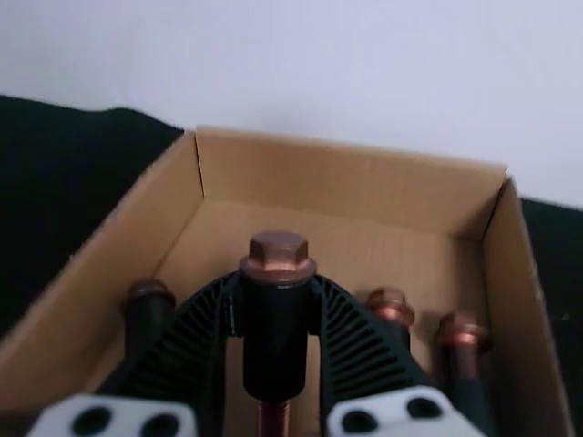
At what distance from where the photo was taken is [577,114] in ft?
0.77

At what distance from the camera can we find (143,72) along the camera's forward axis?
11.79 inches

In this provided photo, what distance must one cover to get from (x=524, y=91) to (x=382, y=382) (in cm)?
21.5

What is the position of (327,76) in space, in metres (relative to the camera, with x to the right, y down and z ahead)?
(0.026, -0.086, 0.262)

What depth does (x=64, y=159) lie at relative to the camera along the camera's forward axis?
1.002 ft

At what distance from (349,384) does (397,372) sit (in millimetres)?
12

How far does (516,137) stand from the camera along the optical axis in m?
0.26

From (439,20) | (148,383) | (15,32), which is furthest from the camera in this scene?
(15,32)

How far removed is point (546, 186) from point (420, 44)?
12.6 centimetres

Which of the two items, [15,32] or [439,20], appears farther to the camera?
[15,32]

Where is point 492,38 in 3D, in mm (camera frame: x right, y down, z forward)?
(110, -93, 222)

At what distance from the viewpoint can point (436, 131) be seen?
266mm

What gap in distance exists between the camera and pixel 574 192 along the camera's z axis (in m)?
0.27

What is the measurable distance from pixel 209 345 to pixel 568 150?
0.827 feet

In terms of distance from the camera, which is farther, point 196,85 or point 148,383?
point 196,85

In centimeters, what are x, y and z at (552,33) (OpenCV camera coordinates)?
(13.6, -9.1, 21.1)

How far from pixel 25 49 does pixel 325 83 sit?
0.772ft

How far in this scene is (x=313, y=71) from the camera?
10.33 inches

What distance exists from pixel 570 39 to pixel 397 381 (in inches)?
8.38

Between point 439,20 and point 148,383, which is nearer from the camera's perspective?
point 148,383

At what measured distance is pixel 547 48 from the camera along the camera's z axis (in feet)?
0.71

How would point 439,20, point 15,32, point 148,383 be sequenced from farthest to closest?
point 15,32
point 439,20
point 148,383

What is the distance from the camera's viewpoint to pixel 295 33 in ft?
0.82
